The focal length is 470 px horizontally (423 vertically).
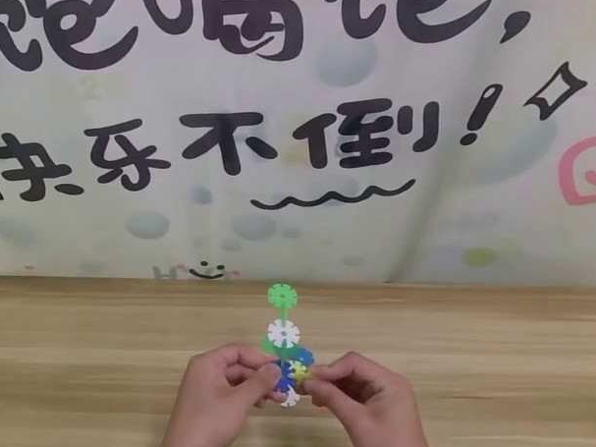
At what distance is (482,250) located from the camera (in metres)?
0.754

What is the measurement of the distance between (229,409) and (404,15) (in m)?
0.411

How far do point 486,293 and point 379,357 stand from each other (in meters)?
0.216

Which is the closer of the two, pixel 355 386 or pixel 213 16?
pixel 213 16

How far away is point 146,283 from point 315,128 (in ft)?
1.324

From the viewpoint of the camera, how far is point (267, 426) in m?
0.591

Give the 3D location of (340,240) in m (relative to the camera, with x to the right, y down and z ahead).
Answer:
(0.057, 0.026, 0.684)

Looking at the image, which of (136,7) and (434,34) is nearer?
(136,7)

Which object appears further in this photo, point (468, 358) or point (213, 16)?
point (468, 358)

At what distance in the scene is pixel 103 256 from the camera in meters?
0.668

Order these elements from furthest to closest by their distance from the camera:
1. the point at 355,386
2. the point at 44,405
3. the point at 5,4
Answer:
the point at 44,405
the point at 355,386
the point at 5,4

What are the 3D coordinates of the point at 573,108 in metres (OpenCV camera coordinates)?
(0.308, -0.146, 0.576)

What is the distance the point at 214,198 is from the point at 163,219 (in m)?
0.085

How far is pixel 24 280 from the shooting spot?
2.318 ft

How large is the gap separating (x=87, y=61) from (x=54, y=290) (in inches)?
17.37

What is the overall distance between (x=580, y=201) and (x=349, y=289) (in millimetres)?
333

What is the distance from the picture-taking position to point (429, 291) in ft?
2.542

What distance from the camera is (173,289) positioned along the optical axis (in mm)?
733

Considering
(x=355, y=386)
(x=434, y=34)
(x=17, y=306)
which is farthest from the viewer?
(x=17, y=306)

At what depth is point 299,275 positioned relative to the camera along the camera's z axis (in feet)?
2.477

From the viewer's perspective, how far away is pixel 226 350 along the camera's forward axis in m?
0.472

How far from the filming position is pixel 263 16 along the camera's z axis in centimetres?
41.2

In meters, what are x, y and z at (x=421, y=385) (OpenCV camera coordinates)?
(0.154, 0.227, 0.669)
